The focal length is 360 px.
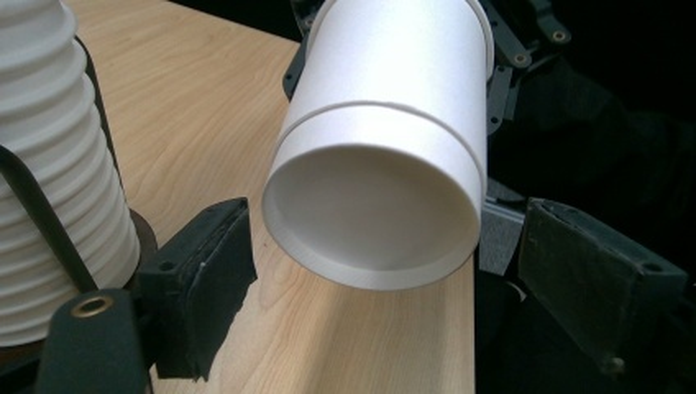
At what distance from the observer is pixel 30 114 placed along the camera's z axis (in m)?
0.111

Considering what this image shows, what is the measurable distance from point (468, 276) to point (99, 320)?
0.805 ft

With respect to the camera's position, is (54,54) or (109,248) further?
(109,248)

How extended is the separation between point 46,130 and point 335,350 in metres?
0.168

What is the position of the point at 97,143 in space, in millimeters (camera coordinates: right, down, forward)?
(-107, -23, 151)

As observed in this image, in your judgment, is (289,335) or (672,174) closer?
(289,335)

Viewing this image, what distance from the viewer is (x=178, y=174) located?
0.276 m

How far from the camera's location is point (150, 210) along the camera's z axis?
246 mm

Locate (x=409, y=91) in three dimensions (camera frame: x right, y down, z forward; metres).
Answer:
(0.016, -0.028, 0.095)

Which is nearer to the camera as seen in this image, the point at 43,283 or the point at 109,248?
the point at 43,283

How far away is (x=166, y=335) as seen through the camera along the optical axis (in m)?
0.069

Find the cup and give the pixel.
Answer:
[373, 214]

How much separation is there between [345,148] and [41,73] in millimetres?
102

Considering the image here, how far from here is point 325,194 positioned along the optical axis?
0.323 feet

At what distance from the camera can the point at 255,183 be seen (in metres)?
0.289

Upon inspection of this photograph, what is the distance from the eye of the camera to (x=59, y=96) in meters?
0.118

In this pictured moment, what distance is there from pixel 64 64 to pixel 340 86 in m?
0.098

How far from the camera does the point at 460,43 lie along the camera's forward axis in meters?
0.117
